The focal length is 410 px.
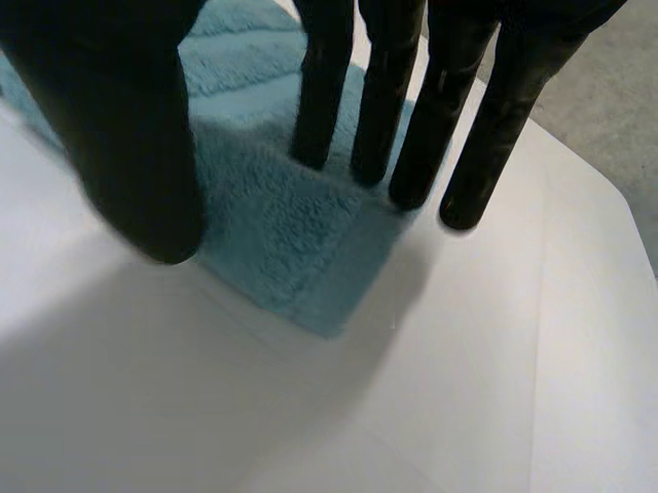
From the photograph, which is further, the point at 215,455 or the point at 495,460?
the point at 495,460

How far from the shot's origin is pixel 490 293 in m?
0.201

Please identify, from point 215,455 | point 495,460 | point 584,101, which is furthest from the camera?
point 584,101

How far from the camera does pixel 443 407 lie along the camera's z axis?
139mm

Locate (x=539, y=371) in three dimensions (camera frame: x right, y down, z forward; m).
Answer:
(0.096, 0.058, 0.180)

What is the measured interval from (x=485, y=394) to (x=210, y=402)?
0.105 meters

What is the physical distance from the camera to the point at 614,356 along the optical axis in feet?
0.741

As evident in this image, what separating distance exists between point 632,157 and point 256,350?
0.584 meters

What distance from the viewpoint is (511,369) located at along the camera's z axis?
17.1 cm

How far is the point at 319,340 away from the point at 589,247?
0.933 feet

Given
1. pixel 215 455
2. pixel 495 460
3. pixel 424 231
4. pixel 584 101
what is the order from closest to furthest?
pixel 215 455, pixel 495 460, pixel 424 231, pixel 584 101

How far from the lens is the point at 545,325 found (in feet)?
0.683

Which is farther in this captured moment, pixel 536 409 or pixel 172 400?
pixel 536 409

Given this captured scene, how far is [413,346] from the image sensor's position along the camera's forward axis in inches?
5.94

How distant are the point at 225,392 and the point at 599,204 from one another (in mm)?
451

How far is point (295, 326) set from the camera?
129 millimetres

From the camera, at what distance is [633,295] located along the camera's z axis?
304 millimetres

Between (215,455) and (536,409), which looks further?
(536,409)

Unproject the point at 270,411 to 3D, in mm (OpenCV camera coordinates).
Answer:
(-15, 45, 109)

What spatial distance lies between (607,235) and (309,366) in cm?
35.7

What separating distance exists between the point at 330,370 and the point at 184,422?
4.6 cm

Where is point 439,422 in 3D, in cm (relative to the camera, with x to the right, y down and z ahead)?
(3.8, 6.0, 13.4)

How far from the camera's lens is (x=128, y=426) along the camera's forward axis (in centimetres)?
9.0
